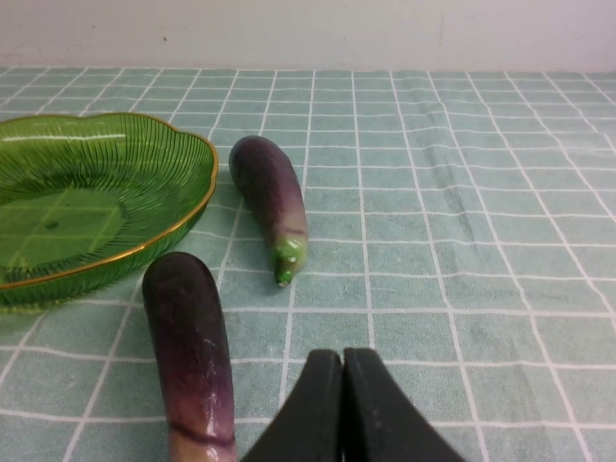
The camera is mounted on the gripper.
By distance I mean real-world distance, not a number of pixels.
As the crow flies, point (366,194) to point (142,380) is 0.247m.
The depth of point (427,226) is 0.445m.
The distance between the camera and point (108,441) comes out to 0.282m.
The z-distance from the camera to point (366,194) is 0.488m.
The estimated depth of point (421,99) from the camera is 0.682m.
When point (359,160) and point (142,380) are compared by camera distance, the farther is point (359,160).
